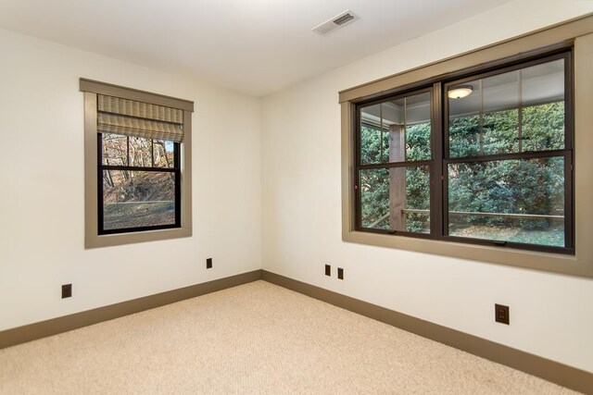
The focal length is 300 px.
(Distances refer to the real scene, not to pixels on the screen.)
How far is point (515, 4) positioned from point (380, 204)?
1850mm

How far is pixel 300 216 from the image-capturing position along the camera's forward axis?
12.0 ft

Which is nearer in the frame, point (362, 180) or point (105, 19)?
point (105, 19)

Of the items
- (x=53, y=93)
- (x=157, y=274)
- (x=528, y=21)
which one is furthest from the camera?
(x=157, y=274)

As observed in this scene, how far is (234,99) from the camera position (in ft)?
12.8

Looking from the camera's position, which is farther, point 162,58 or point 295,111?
point 295,111

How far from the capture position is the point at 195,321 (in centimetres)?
286

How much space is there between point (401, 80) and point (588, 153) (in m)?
1.44

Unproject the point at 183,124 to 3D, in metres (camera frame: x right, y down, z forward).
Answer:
(-1.29, -0.84, 3.42)

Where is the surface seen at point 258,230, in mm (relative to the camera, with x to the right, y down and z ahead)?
(-543, 471, 4199)

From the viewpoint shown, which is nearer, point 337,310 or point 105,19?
point 105,19

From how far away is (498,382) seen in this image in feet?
6.32

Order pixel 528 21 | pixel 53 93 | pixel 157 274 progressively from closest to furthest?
1. pixel 528 21
2. pixel 53 93
3. pixel 157 274

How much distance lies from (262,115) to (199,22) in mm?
1910

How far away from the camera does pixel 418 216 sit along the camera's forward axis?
9.08 feet

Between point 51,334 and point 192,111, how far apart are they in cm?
255

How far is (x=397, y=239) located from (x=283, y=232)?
5.20ft

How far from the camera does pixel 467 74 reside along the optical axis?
238cm

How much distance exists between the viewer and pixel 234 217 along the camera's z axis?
3.95 metres

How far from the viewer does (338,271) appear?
3.23 m

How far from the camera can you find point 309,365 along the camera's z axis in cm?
212

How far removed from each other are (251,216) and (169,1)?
265 centimetres

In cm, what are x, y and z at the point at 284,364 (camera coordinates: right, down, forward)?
(-8, 120, 214)
